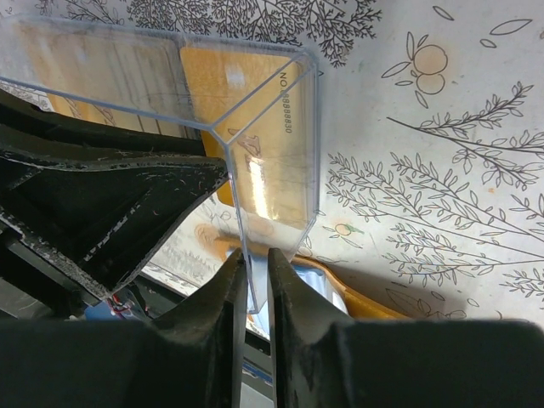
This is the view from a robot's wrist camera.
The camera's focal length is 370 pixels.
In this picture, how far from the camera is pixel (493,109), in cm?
Somewhere near 11.8 cm.
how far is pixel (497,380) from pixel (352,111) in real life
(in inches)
Approximately 4.9 in.
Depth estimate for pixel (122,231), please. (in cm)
Around 15.9 cm.
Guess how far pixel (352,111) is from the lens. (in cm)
Pixel (352,111) sits about 14.5 cm away.
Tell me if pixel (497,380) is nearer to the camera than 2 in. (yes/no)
yes
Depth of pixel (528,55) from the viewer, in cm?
Somewhere near 10.5 cm.
